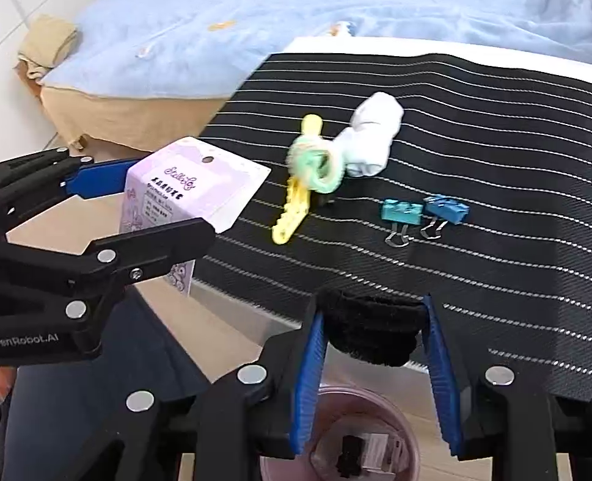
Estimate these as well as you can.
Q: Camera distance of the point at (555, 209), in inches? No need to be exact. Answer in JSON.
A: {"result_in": 8}
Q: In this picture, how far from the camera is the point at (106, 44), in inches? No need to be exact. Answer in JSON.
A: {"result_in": 40}
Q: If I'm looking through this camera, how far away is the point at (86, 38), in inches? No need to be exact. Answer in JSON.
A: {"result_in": 45}
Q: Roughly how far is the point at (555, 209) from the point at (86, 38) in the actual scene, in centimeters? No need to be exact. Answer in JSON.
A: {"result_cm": 157}
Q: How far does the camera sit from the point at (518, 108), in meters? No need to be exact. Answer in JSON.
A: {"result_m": 0.27}
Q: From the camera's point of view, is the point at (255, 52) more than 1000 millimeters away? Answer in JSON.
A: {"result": false}
